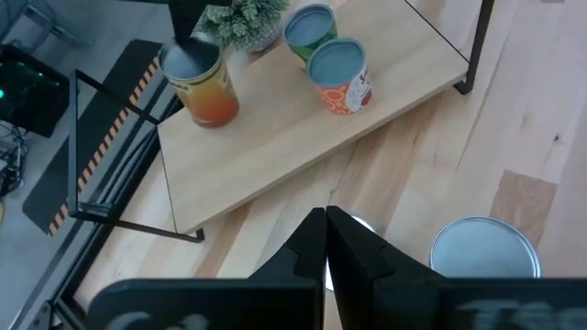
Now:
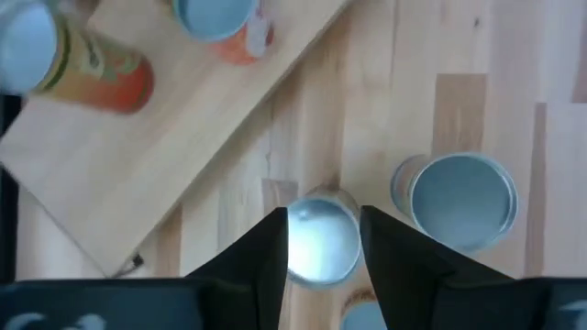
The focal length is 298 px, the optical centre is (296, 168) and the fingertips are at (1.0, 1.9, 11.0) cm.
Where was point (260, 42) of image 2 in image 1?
[357, 99]
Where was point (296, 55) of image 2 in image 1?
[387, 115]
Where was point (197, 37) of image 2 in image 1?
[314, 81]
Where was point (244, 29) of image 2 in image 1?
[347, 85]
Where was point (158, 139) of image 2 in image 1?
[256, 147]
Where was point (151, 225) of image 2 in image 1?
[225, 206]
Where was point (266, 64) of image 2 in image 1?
[358, 117]
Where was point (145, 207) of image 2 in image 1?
[227, 191]
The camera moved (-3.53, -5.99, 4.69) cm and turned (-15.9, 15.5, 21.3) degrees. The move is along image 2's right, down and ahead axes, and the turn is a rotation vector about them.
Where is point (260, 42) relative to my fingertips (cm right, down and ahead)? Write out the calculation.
In image 1: (357, 99)
Lens distortion: small
Without the rotation = (357, 99) rotated by (15.9, -15.5, -21.3) degrees = (230, 1)
Shift in y = 1 - 42 = -41 px
Pixels from centre = 1 - 168 = -167 px
Depth = (focal length × move down - pixels from centre × move ahead) / shift = (298 × (-5.99) - (-167) × 4.69) / (-41) = (-1785.02 - (-783.23)) / (-41) = -1001.79 / (-41) = 24.4 cm
Right of the camera = (x - centre x) × depth / focal length = (260 - 296) × 24.4 / 298 = -2.9 cm
Down from the camera = (y - centre y) × depth / focal length = (42 - 168) × 24.4 / 298 = -10.3 cm
From the fingertips = (right, down, depth) - fingertips = (-2.9, -10.3, 24.4) - (1.0, 1.9, 11.0) = (-3.9, -12.2, 13.4) cm
Would closing now pinch that exact spot? no
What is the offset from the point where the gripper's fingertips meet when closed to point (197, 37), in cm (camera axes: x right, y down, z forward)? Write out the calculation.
In image 1: (314, 81)
Lens distortion: small
Without the rotation = (314, 81) rotated by (15.9, -15.5, -21.3) degrees = (174, -8)
Shift in y = -8 - 37 = -45 px
Pixels from centre = -8 - 168 = -176 px
Depth = (focal length × move down - pixels from centre × move ahead) / shift = (298 × (-5.99) - (-176) × 4.69) / (-45) = (-1785.02 - (-825.44)) / (-45) = -959.58 / (-45) = 21.3 cm
Right of the camera = (x - centre x) × depth / focal length = (197 - 296) × 21.3 / 298 = -7.1 cm
Down from the camera = (y - centre y) × depth / focal length = (37 - 168) × 21.3 / 298 = -9.4 cm
From the fingertips = (right, down, depth) - fingertips = (-7.1, -9.4, 21.3) - (1.0, 1.9, 11.0) = (-8.1, -11.3, 10.3) cm
Would closing now pinch that exact spot? no
